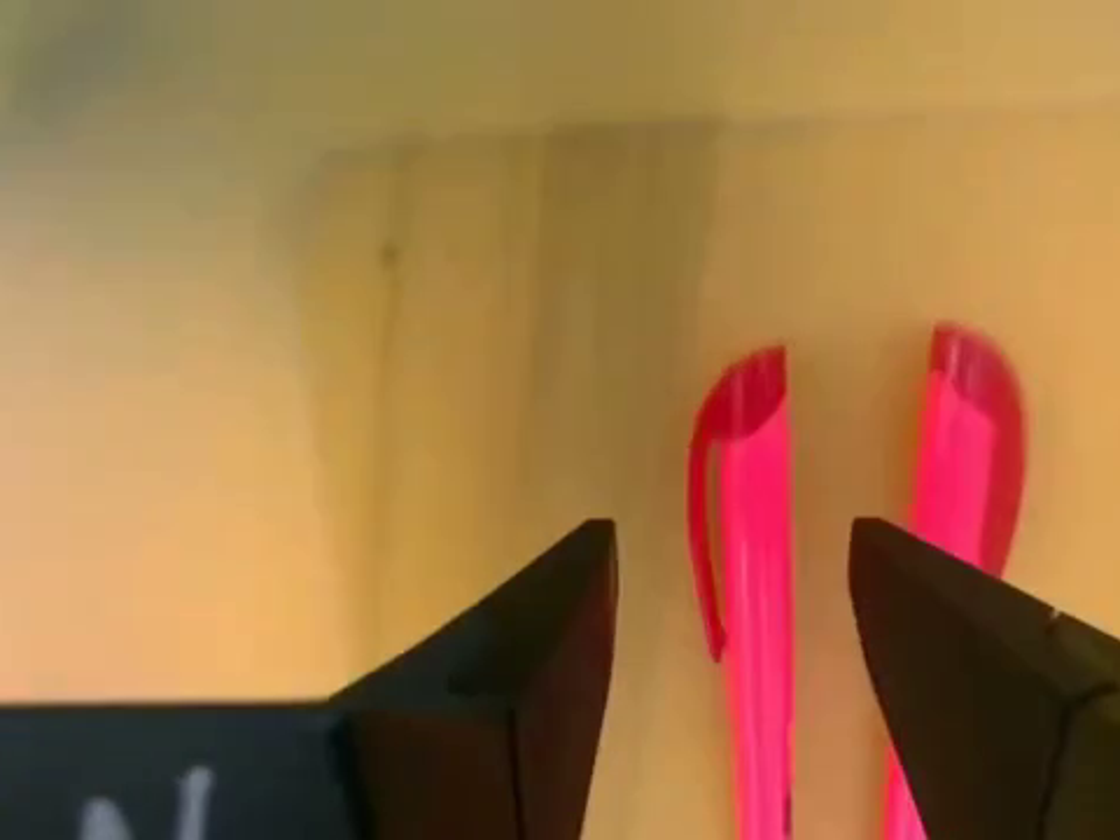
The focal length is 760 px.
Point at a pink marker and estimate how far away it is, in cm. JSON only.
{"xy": [745, 411], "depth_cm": 12.5}
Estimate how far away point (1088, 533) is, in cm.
13.3
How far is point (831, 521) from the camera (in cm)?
13.0
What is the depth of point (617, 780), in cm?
13.8
